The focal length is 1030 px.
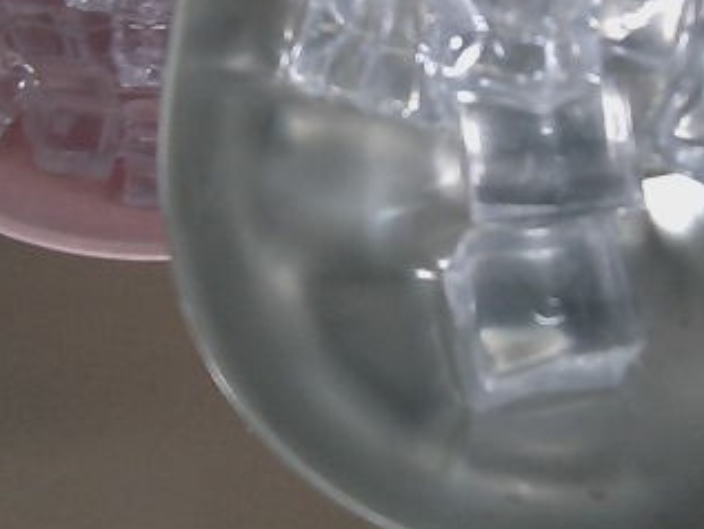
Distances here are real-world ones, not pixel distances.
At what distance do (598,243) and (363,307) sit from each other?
0.105 feet

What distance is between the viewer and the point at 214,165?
0.136m

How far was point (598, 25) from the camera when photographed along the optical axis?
13.9 cm

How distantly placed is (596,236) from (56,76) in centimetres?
18.0

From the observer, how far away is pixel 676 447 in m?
0.121

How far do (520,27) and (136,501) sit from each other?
0.739ft

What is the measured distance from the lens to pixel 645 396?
0.410 feet

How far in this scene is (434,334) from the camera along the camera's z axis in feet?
0.426

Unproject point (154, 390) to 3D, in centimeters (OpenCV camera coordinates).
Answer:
(-5.8, 3.7, 32.0)

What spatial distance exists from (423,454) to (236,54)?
59mm

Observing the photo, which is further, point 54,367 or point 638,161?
point 54,367

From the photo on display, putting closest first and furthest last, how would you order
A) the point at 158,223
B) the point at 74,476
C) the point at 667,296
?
the point at 667,296 < the point at 158,223 < the point at 74,476

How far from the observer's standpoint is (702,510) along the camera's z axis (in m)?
0.117

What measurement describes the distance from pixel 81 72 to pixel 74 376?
99 millimetres

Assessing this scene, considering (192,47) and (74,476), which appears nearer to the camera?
(192,47)

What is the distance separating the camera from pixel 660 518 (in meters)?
0.116

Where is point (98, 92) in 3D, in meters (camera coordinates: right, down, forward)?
(-0.064, -0.044, 0.270)

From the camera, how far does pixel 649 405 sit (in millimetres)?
124

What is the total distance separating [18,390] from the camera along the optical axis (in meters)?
0.326

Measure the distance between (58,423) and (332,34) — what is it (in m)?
0.216

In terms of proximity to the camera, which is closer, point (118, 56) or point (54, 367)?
point (118, 56)

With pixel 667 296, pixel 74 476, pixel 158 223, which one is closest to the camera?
pixel 667 296

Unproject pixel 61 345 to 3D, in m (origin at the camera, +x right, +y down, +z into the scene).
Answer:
(-0.087, 0.024, 0.325)
